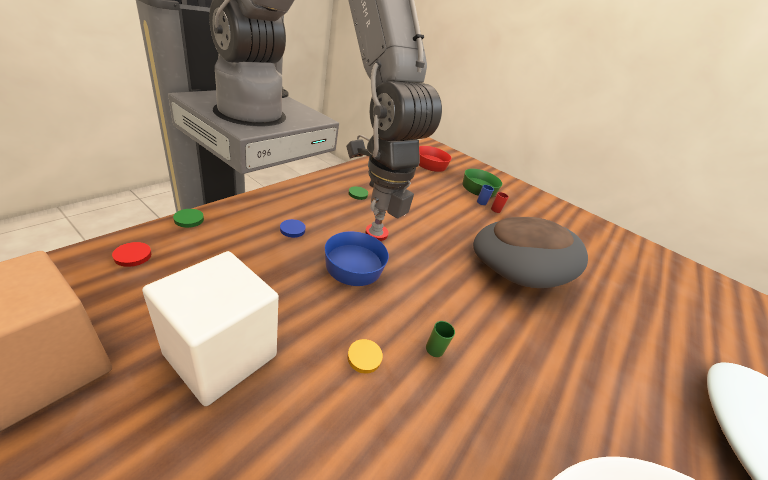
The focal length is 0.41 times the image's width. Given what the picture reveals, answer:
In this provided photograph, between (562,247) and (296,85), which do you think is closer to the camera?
(562,247)

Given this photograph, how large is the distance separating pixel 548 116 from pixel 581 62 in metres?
0.251

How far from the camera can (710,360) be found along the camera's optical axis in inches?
22.14

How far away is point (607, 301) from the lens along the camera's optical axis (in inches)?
24.87

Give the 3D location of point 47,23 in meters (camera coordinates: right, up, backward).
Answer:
(-1.261, 0.812, -1.251)

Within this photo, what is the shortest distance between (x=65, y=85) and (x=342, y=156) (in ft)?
5.180

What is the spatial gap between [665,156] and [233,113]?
1698 mm

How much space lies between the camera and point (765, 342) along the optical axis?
0.635 metres

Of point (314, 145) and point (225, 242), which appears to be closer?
point (225, 242)

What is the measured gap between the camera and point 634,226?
5.255ft

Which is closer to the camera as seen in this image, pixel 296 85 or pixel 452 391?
pixel 452 391

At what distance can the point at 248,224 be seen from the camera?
1.925ft

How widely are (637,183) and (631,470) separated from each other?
161.3cm

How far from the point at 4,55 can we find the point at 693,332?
2.200 metres

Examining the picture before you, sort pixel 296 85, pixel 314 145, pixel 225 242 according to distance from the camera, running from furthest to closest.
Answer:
pixel 296 85, pixel 314 145, pixel 225 242

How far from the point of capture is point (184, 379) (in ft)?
1.140

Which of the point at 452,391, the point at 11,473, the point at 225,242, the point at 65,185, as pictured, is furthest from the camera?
the point at 65,185

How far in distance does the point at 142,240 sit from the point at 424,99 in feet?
1.508

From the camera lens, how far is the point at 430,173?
36.37 inches

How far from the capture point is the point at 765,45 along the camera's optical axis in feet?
3.825

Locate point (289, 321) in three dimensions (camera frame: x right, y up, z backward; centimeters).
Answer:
(-12.6, -10.9, -44.6)

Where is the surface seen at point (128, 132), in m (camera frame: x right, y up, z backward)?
(-1.251, 0.527, -1.635)

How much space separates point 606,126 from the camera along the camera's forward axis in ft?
4.999
